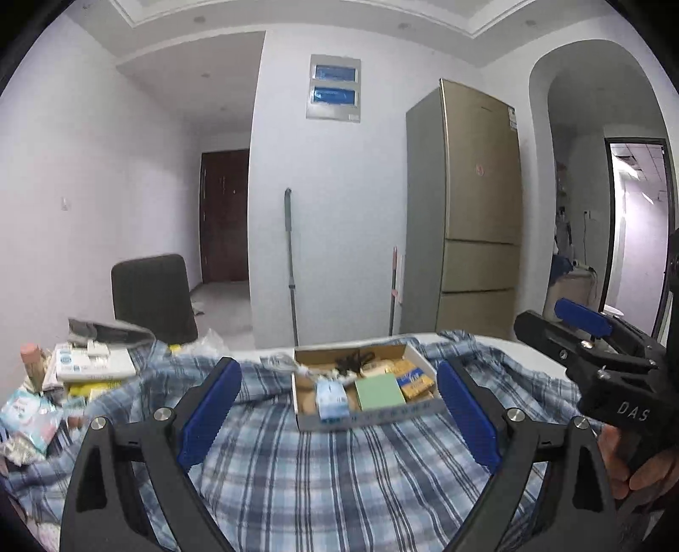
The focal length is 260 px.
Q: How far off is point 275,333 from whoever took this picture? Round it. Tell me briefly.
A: I'd say 5 feet.
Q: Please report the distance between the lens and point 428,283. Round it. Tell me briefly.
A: 4 feet.
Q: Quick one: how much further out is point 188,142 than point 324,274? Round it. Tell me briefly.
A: The gap is 4 feet.
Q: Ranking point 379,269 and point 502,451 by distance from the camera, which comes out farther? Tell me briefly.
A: My answer is point 379,269.
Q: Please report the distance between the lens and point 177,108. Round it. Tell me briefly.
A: Approximately 7 feet.
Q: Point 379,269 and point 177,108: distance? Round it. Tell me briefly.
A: Roughly 10 feet.
